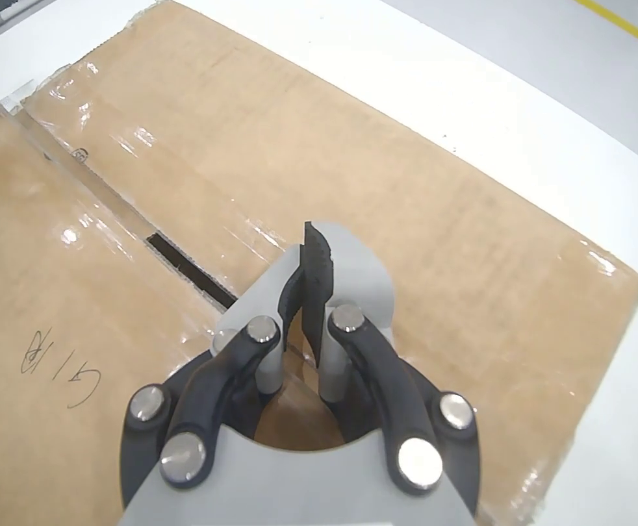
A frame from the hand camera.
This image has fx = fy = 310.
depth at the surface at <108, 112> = 15.6 centimetres.
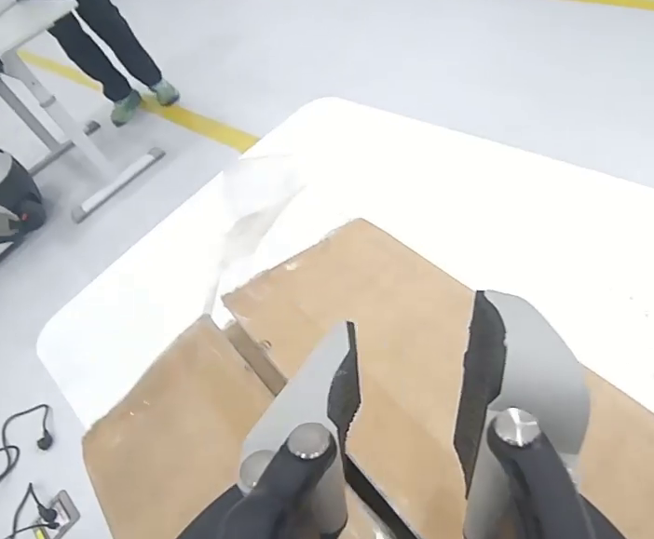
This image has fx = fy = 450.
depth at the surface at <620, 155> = 129.0 centimetres.
